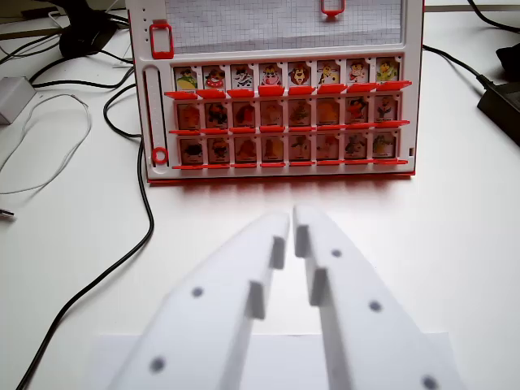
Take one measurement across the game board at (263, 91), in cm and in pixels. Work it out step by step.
Physical size ≈ 30.3 cm
Opposite edges: (137, 91), (418, 91)
Apparent size = 418 − 137 = 281 px
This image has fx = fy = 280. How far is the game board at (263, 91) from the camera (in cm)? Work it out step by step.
Depth = focal length × physical size / apparent size = 280 × 30.3 / 281 = 30.2 cm
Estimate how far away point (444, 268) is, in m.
0.259
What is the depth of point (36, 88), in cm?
47.0
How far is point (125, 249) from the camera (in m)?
0.289
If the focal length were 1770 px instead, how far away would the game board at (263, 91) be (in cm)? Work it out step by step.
Depth = focal length × physical size / apparent size = 1770 × 30.3 / 281 = 190.9 cm
